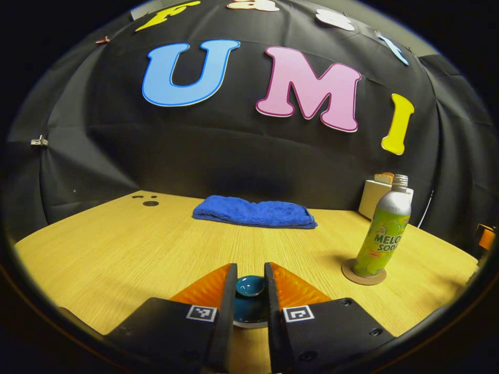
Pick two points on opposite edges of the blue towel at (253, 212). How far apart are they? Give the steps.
Real span ≈ 32.3 cm
Edge pixels: (196, 207), (314, 218)
Span in the image = √((314 − 196)² + (218 − 207)²) = 119 px
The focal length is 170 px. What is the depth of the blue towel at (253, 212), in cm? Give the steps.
Distance = focal length × real span / span in the image = 170 × 32.3 / 119 = 46.1 cm
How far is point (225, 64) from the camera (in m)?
0.387
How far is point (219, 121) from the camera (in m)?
0.461
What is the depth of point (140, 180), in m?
0.538
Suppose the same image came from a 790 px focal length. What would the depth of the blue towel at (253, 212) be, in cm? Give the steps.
Distance = focal length × real span / span in the image = 790 × 32.3 / 119 = 214.4 cm
